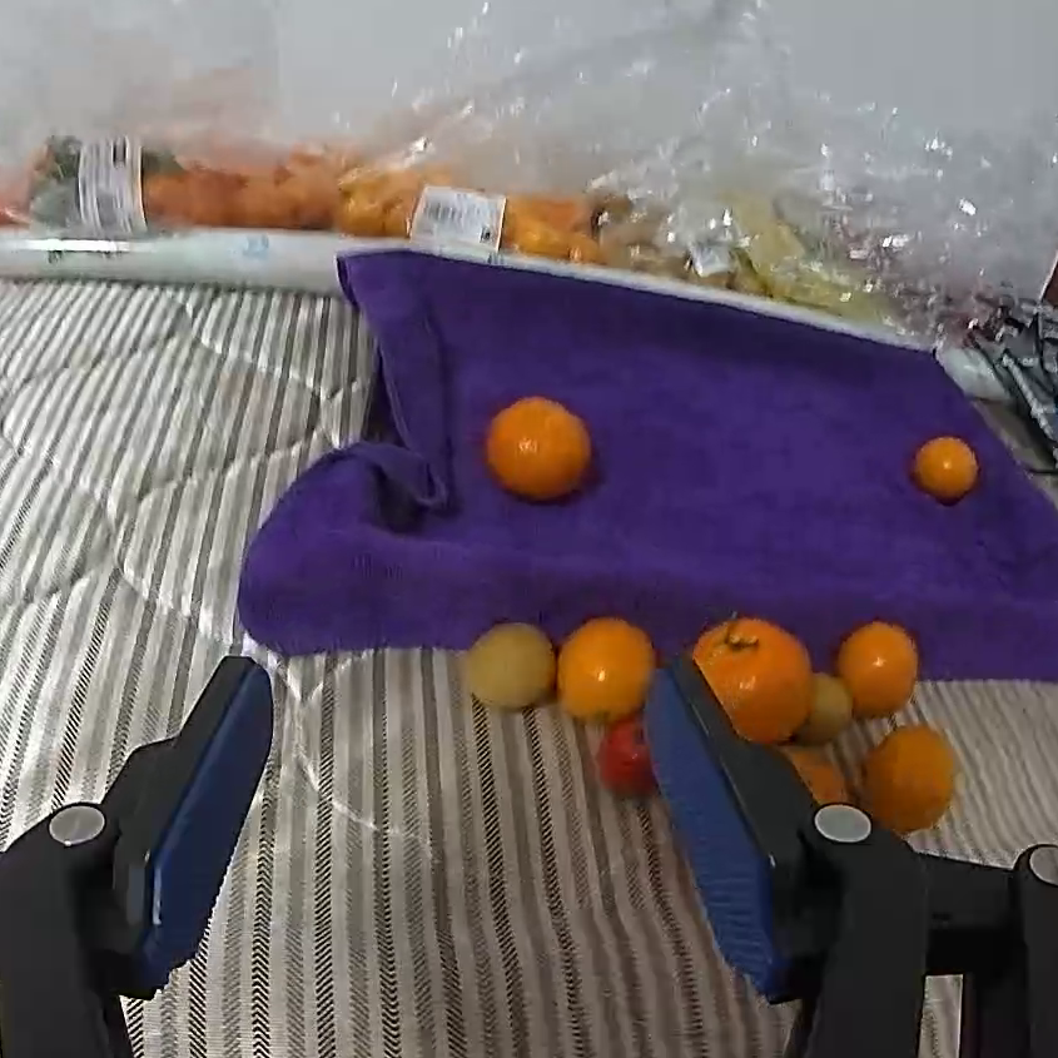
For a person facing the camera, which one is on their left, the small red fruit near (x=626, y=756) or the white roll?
the small red fruit

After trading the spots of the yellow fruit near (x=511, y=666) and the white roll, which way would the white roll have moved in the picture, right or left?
right

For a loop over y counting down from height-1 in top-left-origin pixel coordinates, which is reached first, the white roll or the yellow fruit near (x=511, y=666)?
the yellow fruit

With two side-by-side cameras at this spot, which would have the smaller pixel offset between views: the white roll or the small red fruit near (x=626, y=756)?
the white roll

